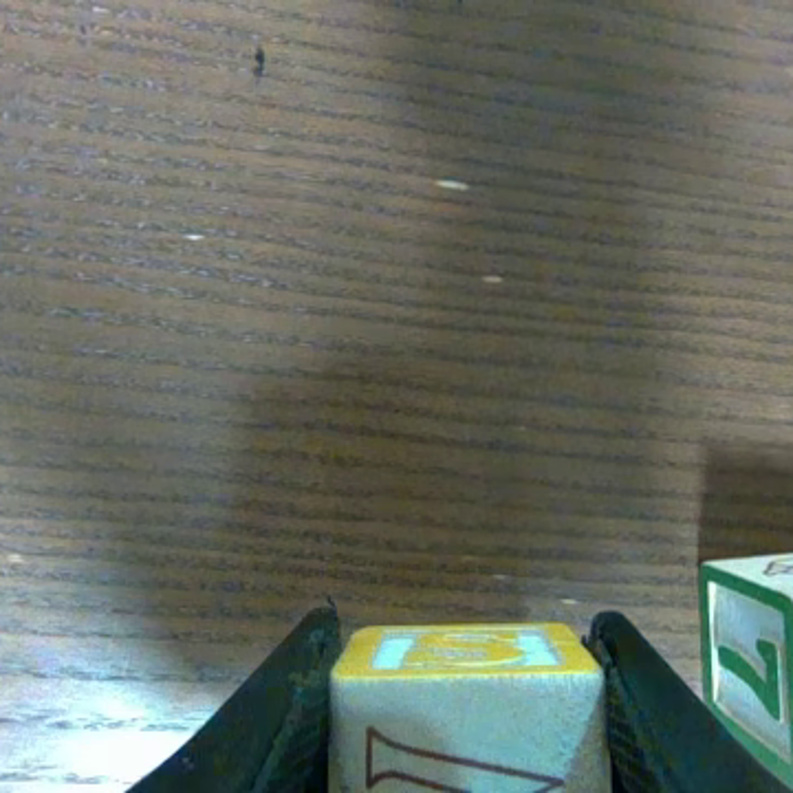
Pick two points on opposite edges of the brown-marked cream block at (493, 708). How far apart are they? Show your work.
True span ≈ 2.8 cm
Edges: (331, 708), (602, 708)
Span in the image = 602 - 331 = 271 px
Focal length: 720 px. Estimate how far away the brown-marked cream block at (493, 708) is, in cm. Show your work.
Distance from the camera = focal length × true span / span in the image = 720 × 2.8 / 271 = 7.4 cm
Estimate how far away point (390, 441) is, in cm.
12.2
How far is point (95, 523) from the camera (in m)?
0.114
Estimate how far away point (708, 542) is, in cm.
13.1
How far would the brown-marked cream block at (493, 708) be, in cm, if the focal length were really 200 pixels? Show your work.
Distance from the camera = focal length × true span / span in the image = 200 × 2.8 / 271 = 2.1 cm
